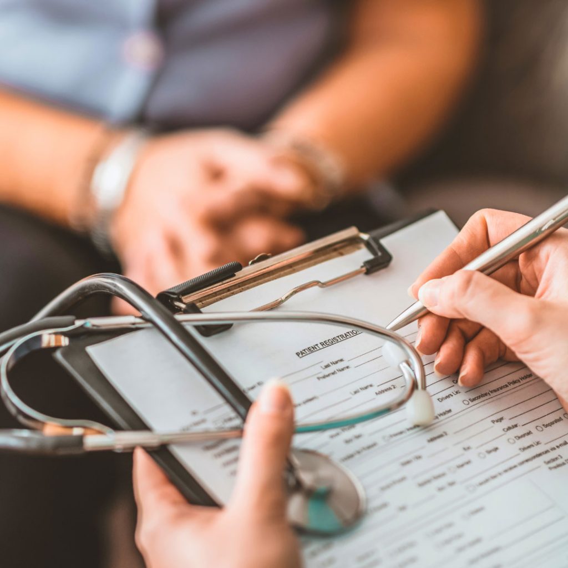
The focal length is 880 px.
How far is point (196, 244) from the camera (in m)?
0.733
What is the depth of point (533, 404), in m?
0.504
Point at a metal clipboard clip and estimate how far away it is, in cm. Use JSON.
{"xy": [274, 270], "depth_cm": 52.7}
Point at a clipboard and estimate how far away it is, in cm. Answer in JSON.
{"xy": [209, 295], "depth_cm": 50.8}
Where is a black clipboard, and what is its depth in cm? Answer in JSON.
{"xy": [127, 414], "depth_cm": 45.7}
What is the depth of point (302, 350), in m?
0.499
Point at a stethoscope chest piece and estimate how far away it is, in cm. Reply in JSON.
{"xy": [323, 495], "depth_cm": 44.1}
